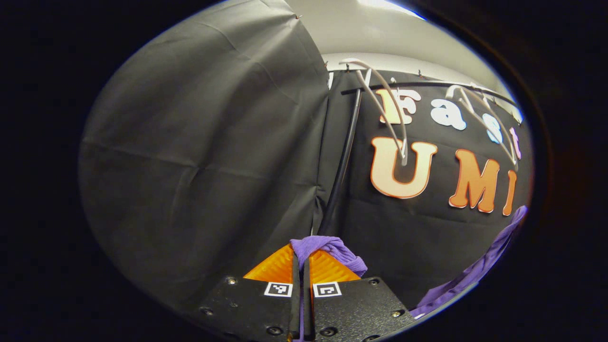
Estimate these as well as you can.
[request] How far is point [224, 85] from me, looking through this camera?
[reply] about 0.276 m
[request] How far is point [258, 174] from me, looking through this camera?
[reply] about 0.445 m
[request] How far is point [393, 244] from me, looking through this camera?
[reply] about 0.439 m
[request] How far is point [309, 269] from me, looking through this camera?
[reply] about 0.092 m
